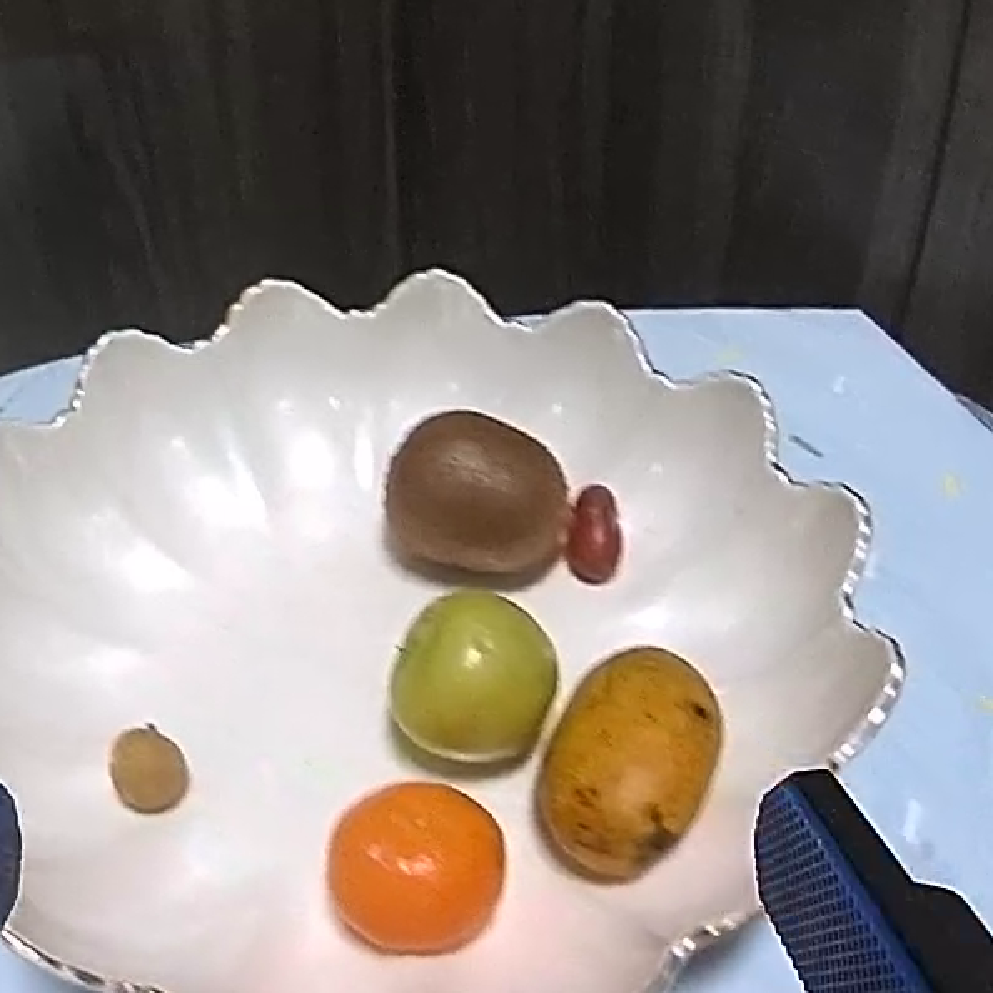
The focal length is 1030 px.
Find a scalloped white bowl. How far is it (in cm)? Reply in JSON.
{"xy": [134, 538], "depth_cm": 34.7}
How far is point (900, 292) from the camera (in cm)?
49.2
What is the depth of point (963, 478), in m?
0.380
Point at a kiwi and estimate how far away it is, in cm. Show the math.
Location: (471, 491)
Edge pixels: (385, 490), (569, 507)
Size in pixels = √((569 - 385)² + (507 - 490)²) = 185 px
True size ≈ 6.0 cm
Distance from the camera = focal length × true size / size in pixels = 1030 × 6.0 / 185 = 33.4 cm
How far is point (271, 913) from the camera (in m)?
0.258
